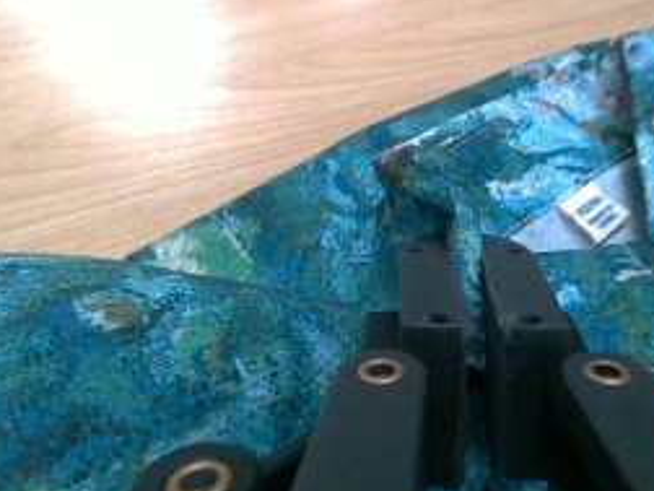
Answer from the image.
Identify the one closer to the camera: the point at column 297, row 372 or the point at column 11, row 16.
Answer: the point at column 297, row 372
which is nearer, the point at column 81, row 53 or the point at column 188, row 461
Answer: the point at column 188, row 461
From where this photo was taken, how far away is the point at column 395, row 157?
Answer: 14.6 cm
